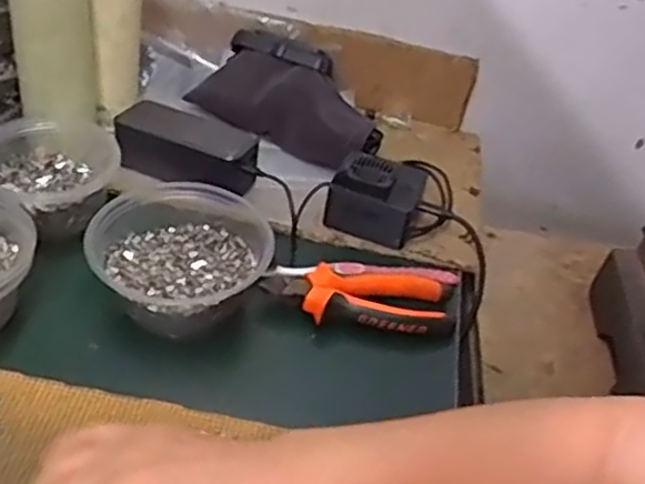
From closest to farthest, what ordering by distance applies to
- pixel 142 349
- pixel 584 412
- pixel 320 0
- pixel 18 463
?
pixel 584 412 < pixel 18 463 < pixel 142 349 < pixel 320 0

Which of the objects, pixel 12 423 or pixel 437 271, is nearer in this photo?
pixel 12 423

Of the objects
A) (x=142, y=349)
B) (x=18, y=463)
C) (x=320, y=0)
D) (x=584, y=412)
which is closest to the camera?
(x=584, y=412)

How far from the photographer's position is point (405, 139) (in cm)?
80.3

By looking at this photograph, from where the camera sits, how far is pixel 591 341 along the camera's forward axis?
2.118ft

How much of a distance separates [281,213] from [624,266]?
0.292 metres

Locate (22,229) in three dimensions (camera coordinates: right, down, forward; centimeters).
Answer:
(-21.4, -0.9, 53.3)

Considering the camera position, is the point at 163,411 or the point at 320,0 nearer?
the point at 163,411

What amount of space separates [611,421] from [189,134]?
430 millimetres

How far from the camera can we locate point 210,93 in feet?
2.488

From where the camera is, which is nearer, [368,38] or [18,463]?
[18,463]

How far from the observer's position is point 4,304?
0.546 m

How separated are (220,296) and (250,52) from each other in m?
0.319

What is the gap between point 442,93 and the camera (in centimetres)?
80.5

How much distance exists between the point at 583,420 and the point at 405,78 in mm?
485

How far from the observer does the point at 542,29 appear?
781 millimetres

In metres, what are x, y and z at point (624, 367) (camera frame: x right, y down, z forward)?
(0.236, 0.099, 0.600)

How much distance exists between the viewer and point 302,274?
2.020 ft

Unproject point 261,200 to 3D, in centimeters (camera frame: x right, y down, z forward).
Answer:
(-5.6, -3.8, 68.9)

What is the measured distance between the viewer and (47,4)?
601 mm

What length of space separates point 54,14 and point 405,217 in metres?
0.333

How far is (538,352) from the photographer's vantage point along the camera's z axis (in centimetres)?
62.4

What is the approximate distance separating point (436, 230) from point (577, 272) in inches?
5.52
